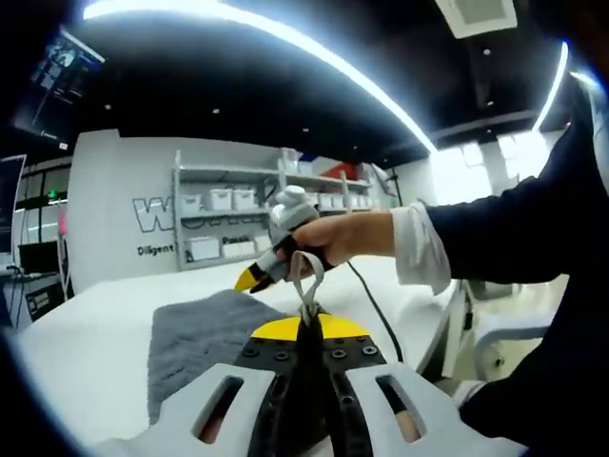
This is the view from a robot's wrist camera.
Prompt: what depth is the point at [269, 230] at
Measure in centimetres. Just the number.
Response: 331.5

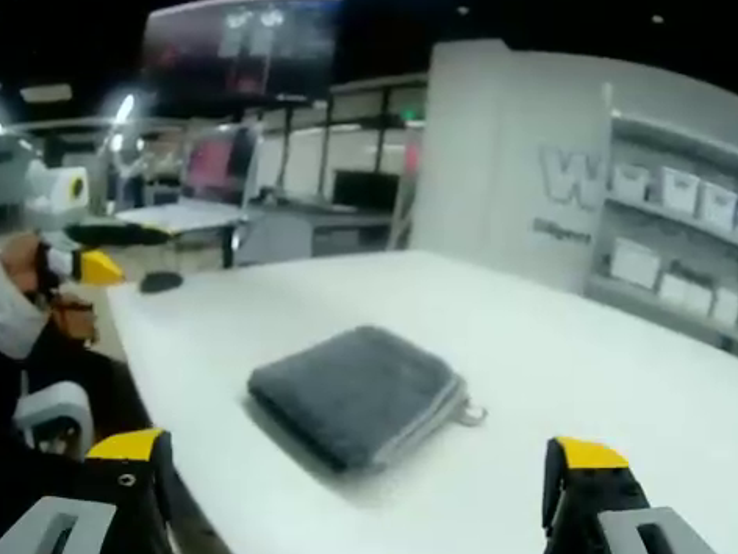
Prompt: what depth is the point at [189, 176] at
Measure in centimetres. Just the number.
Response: 87.9

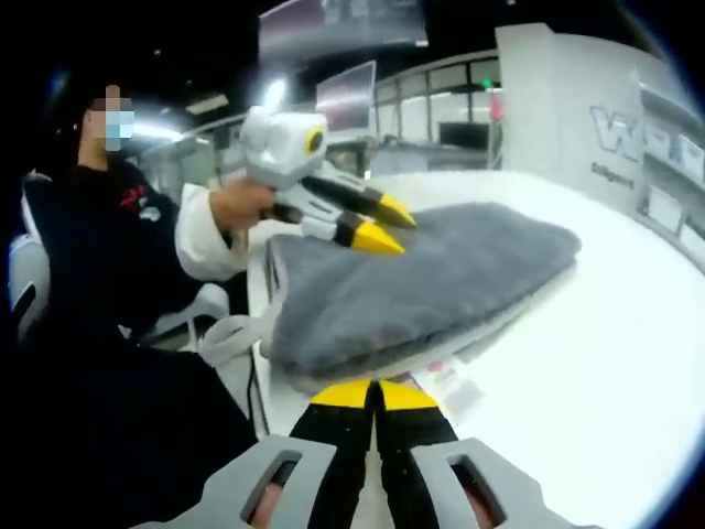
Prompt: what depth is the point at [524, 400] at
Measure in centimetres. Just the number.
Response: 9.8

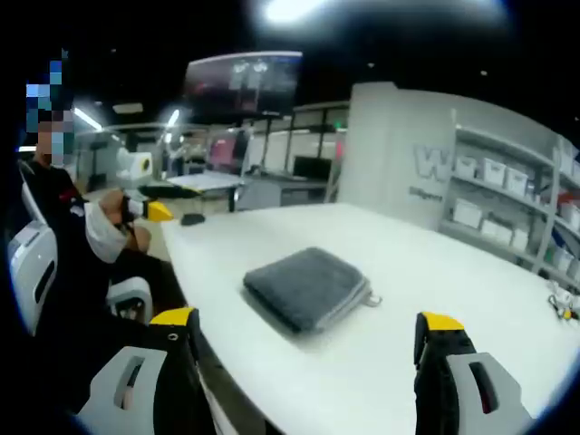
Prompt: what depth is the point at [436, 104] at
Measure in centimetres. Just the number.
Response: 188.6

